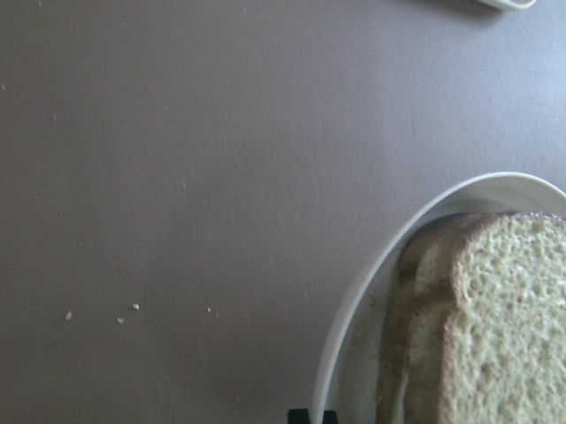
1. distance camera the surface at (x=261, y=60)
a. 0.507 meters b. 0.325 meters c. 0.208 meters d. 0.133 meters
c
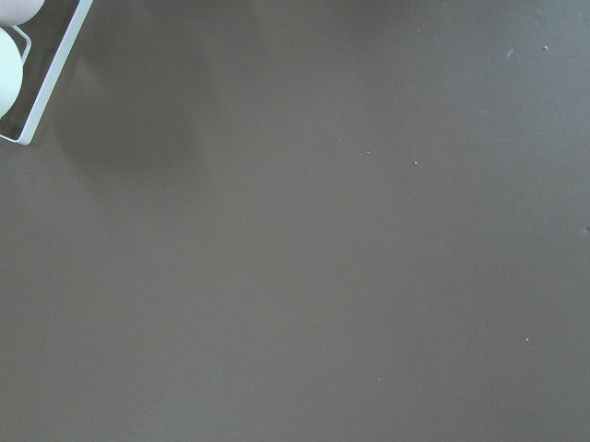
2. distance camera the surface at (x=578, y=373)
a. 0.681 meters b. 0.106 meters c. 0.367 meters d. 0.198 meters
c
